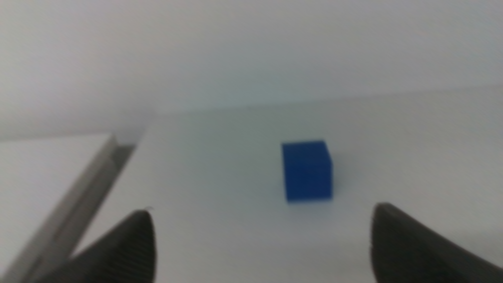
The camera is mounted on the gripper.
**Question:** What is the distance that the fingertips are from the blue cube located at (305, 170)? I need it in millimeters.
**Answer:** Approximately 259 millimetres.

